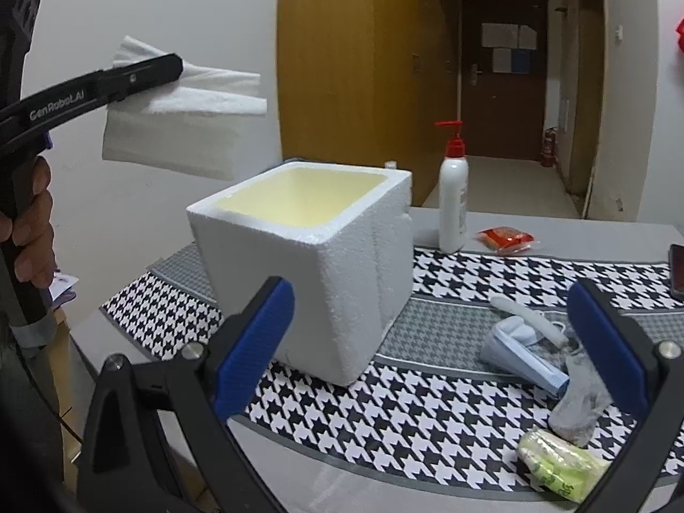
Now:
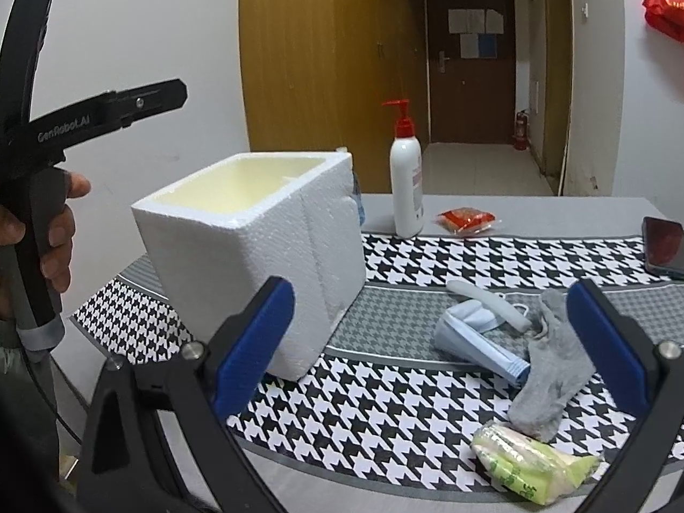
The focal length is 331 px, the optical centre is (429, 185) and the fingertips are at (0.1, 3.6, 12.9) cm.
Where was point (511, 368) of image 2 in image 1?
[553, 380]
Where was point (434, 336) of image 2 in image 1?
[481, 349]
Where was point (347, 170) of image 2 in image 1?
[407, 188]
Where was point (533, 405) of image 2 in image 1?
[570, 414]
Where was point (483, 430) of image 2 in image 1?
[528, 434]
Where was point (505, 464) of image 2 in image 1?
[547, 465]
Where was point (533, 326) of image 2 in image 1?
[569, 342]
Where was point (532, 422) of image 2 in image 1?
[571, 428]
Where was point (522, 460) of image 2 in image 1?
[562, 462]
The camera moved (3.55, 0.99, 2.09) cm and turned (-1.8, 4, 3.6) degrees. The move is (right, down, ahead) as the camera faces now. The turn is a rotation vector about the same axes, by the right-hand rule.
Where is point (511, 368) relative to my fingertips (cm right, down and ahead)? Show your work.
In image 1: (553, 380)
Lens distortion: too large to triangulate
Depth by eye ≈ 22.1 cm
Right of the camera ≈ 6.3 cm
Down from the camera ≈ 14.2 cm
Offset = (right, down, depth) − fingertips = (6.3, 14.2, 22.1) − (0.1, 3.6, 12.9) = (6.2, 10.6, 9.2) cm
Between the fingers? no
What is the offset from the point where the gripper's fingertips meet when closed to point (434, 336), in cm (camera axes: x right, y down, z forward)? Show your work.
In image 1: (481, 349)
Lens distortion: too large to triangulate
Depth by eye ≈ 28.1 cm
Right of the camera ≈ 0.5 cm
Down from the camera ≈ 14.0 cm
Offset = (right, down, depth) − fingertips = (0.5, 14.0, 28.1) − (0.1, 3.6, 12.9) = (0.4, 10.4, 15.2) cm
Between the fingers? no
